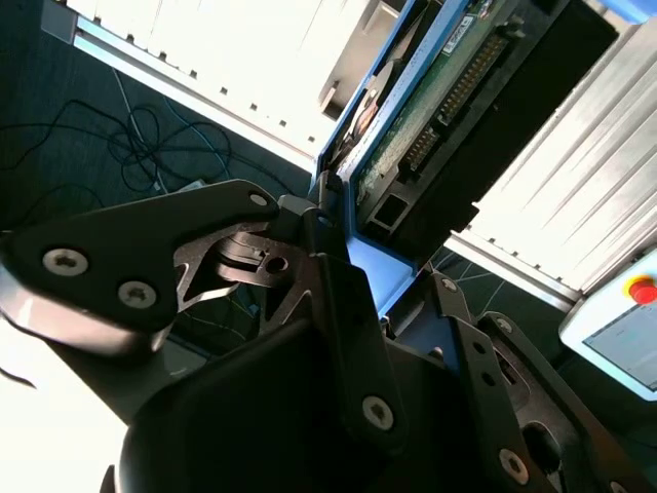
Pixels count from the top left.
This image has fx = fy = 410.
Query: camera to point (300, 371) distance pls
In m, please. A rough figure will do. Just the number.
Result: 0.07
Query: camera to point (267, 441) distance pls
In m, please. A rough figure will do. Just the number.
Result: 0.06
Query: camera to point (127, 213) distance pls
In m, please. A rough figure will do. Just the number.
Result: 0.08
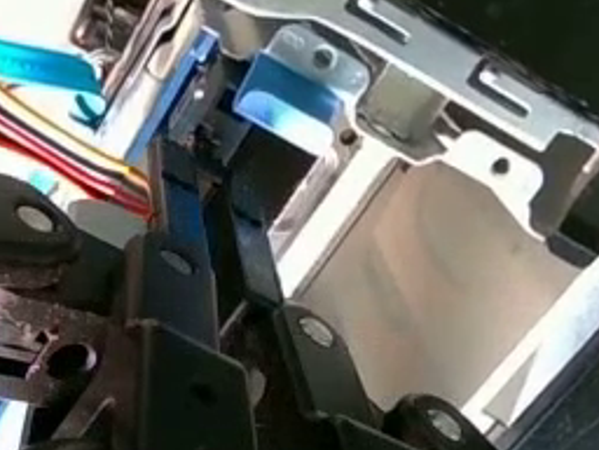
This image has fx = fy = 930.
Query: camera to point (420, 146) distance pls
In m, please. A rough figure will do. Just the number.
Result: 0.17
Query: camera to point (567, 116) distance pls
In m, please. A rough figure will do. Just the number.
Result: 0.15
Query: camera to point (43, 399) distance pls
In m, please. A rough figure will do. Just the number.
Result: 0.11
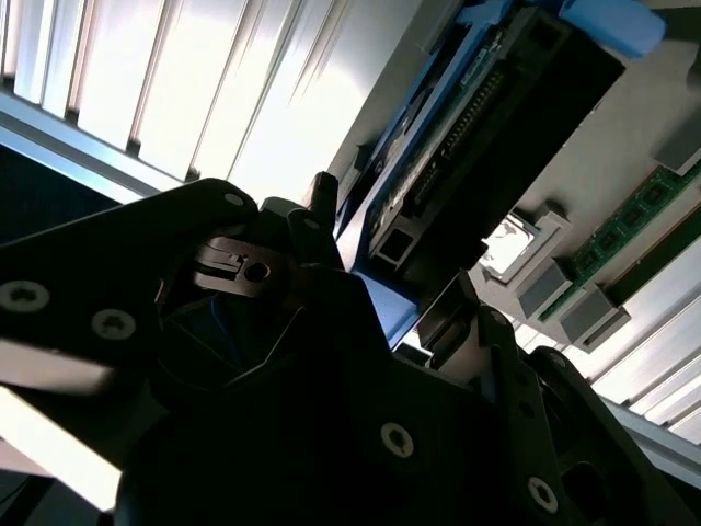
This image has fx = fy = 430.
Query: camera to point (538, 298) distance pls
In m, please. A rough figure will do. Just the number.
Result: 0.27
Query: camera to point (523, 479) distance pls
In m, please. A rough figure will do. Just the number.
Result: 0.07
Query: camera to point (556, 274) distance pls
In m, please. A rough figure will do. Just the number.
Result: 0.26
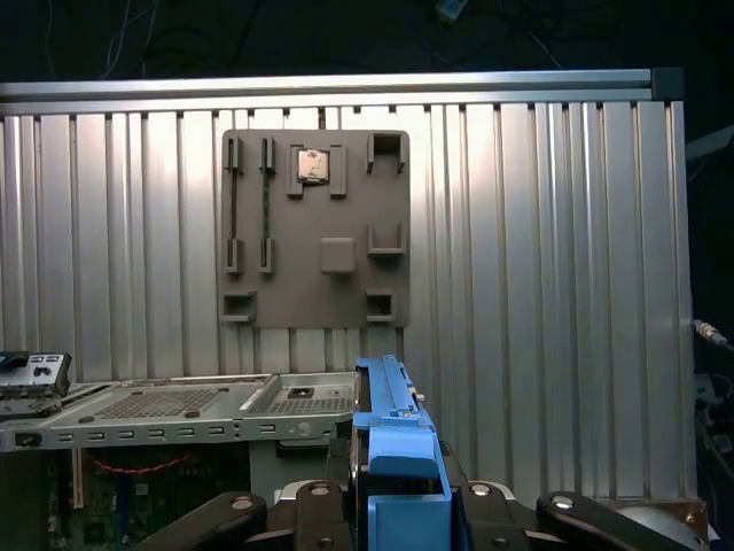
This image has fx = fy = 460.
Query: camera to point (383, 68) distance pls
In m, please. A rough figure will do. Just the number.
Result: 1.34
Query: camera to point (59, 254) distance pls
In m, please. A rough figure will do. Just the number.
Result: 0.50
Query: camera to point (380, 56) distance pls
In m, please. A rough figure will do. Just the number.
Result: 1.34
